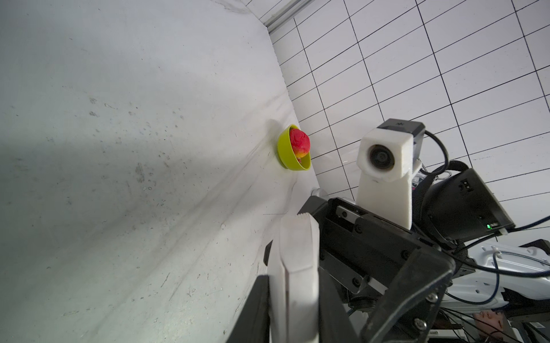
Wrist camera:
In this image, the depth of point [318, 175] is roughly 75.1 centimetres.
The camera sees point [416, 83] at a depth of 58.9 centimetres.
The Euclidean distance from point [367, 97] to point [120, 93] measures 65.6 centimetres.
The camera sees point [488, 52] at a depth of 52.0 centimetres.
